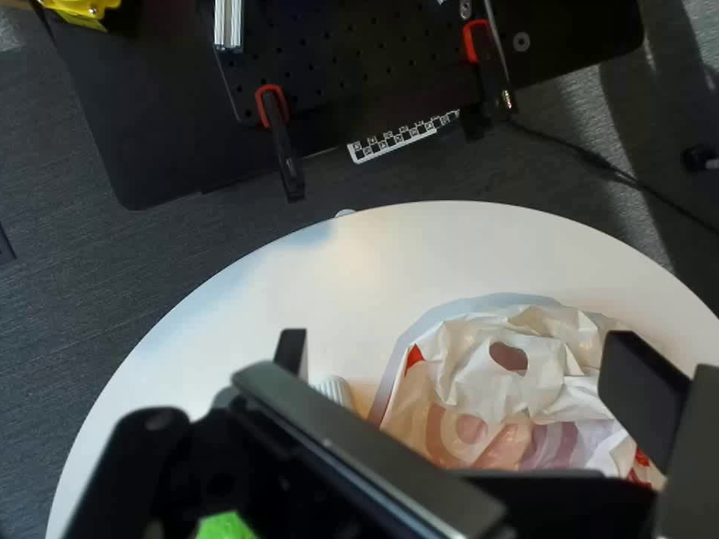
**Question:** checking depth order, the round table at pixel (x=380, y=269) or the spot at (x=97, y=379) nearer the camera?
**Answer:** round table at pixel (x=380, y=269)

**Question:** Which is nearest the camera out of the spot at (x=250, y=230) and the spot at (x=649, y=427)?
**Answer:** spot at (x=649, y=427)

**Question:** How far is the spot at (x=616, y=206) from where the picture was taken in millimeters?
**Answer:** 1422

